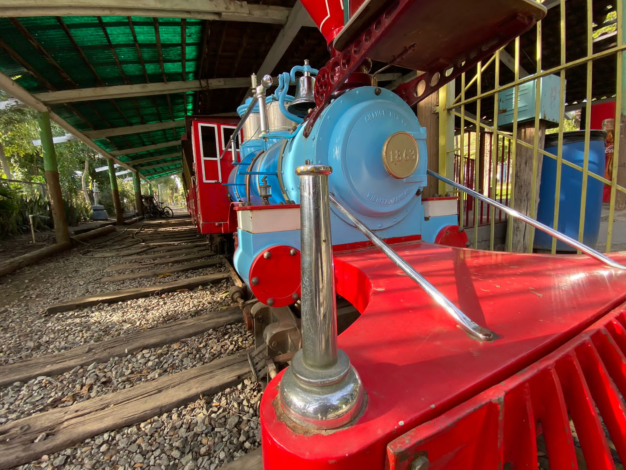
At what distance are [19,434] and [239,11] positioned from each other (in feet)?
17.9

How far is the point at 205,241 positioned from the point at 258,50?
465cm

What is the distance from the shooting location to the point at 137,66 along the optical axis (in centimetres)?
624

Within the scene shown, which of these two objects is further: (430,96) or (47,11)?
(47,11)

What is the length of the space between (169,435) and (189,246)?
5539mm

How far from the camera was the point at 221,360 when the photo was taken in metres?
1.91

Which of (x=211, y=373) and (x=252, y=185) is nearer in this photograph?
(x=211, y=373)

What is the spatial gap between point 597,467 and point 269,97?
121 inches

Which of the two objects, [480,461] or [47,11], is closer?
[480,461]

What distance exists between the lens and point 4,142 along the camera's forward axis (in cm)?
1585

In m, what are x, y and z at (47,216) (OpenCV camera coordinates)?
(-9.13, -0.63, 9.54)

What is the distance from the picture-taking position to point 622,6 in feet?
6.11

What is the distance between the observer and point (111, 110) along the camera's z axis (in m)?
8.57

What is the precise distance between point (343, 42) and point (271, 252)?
3.64 feet

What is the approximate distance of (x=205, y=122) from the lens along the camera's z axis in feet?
13.5

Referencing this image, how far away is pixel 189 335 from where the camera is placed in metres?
2.31

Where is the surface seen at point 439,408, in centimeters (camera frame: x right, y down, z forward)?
(26, 36, 57)

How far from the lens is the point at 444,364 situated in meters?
0.69

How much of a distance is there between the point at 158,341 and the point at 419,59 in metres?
2.69

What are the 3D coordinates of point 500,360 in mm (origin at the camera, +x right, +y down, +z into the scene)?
(464, 312, 688)

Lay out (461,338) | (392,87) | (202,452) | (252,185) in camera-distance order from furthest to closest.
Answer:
(392,87), (252,185), (202,452), (461,338)

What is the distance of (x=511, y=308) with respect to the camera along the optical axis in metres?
0.95

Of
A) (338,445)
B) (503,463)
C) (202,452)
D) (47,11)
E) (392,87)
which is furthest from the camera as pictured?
(392,87)
